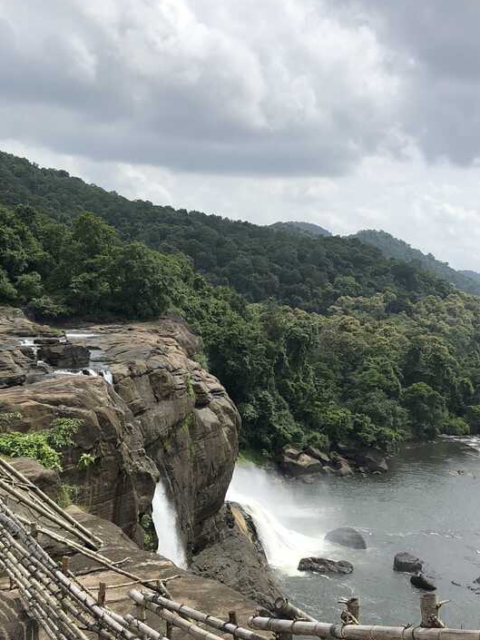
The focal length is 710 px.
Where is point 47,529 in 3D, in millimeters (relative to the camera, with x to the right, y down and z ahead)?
(-2954, 3211, 10563)

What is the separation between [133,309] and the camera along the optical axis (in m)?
39.5

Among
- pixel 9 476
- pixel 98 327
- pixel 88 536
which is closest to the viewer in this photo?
pixel 88 536

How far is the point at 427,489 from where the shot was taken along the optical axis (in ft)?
140

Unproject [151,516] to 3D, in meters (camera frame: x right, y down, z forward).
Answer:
(-2.68, 5.99, 21.10)

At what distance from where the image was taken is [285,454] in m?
46.6

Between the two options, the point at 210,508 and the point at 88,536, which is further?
the point at 210,508

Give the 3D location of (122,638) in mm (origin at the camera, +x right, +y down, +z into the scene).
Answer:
(-1177, 3198, 6824)

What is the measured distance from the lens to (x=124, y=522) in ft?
61.2

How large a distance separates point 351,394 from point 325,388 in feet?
8.89

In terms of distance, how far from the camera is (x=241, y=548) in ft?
86.3

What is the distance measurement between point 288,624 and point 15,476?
7962 mm

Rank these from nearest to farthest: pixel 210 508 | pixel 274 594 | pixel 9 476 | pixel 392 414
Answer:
pixel 9 476 → pixel 274 594 → pixel 210 508 → pixel 392 414

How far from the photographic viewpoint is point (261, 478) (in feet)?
139

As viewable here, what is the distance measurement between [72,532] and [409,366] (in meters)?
57.9

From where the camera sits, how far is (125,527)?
1865cm

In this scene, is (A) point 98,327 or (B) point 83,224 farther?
(B) point 83,224

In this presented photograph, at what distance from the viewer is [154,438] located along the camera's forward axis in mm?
24066

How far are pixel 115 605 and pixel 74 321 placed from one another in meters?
31.0

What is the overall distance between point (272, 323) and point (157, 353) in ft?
99.5

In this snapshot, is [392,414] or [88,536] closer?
[88,536]

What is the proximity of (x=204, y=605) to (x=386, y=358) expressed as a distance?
58037 mm

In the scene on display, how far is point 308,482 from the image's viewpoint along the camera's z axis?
44263mm
